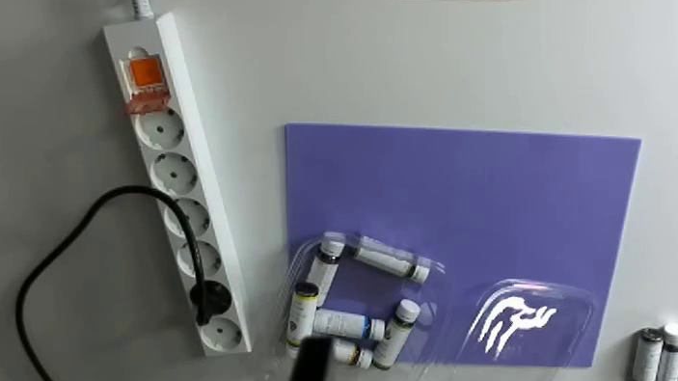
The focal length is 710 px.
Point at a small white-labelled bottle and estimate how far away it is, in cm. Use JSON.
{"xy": [342, 324], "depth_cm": 71.5}
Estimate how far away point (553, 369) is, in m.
0.777
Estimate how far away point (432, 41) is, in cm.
60.2
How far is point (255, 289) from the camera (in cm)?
71.8
